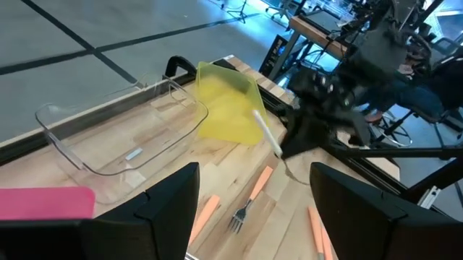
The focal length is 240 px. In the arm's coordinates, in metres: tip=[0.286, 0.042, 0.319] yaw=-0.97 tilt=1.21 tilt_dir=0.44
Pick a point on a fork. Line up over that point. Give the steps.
Fork: at (236, 221)
Spot straight below the gripper: below the image
Error right in the image: about 0.130 m
Error up in the image: about 0.149 m
Image right, in the arm's axes = (cos(yaw), sin(yaw)) = (cos(-0.97), sin(-0.97)) = (0.565, -0.825)
Image up, in the arm's axes = (-sin(yaw), cos(yaw)) = (0.825, 0.565)
Move = error right * image right + error up * image up = 0.130 * (0.565, -0.825) + 0.149 * (0.825, 0.565) = (0.196, -0.023) m
Goal = tip + move = (0.286, 0.042) + (0.196, -0.023) = (0.482, 0.019) m
Distance to move = sqrt(0.196^2 + (-0.023)^2) = 0.197 m
Lined up before the move (within 0.02 m)? 0.197 >= 0.02, so no
